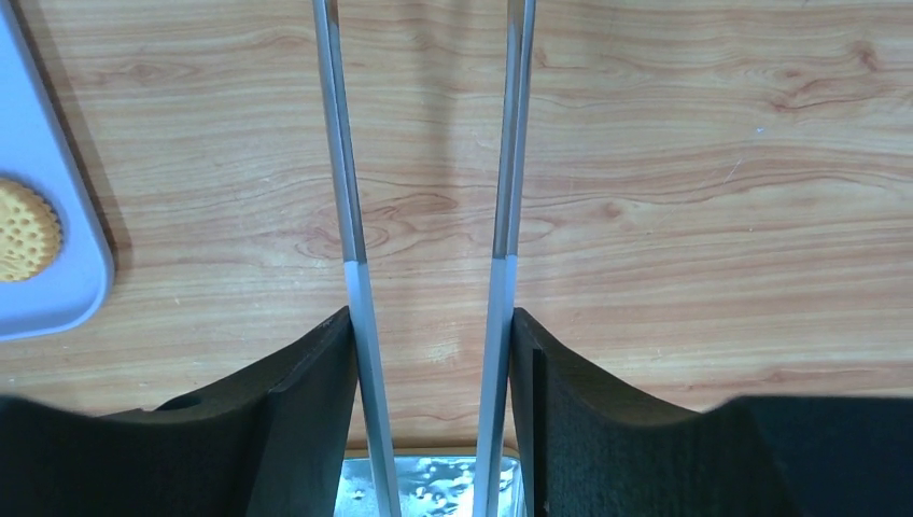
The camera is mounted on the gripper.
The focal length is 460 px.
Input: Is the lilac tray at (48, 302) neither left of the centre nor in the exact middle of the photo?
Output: No
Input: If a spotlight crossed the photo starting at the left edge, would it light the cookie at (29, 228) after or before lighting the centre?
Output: Before
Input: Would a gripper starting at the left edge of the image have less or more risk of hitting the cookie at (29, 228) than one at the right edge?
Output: More
